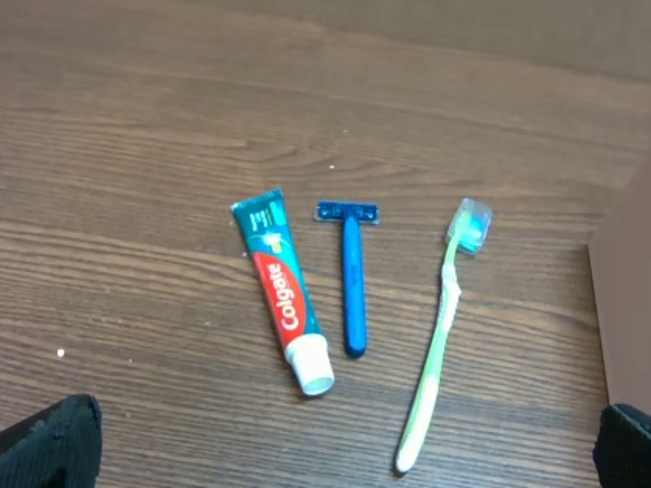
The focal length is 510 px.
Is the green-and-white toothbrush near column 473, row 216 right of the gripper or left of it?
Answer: right
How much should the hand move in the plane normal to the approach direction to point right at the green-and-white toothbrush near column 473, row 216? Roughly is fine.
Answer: The gripper should go 83 millimetres to the right and 65 millimetres down.
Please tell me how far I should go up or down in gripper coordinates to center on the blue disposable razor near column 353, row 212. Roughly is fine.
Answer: In gripper coordinates, the vertical correction needed to align with the blue disposable razor near column 353, row 212 is 58 millimetres down.
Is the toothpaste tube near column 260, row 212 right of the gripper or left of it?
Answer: left
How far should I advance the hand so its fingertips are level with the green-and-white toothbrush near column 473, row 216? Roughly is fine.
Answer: Around 249 millimetres to go.
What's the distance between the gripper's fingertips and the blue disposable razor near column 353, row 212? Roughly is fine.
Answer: 248 millimetres from the fingertips.
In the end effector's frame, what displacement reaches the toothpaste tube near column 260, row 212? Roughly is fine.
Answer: In the tool frame, the offset from the fingertips to the toothpaste tube near column 260, row 212 is 58 millimetres to the left, 50 millimetres down and 221 millimetres forward.
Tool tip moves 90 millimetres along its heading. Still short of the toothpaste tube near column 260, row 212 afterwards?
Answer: Yes.
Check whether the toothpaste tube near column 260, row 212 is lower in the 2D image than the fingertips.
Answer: No.
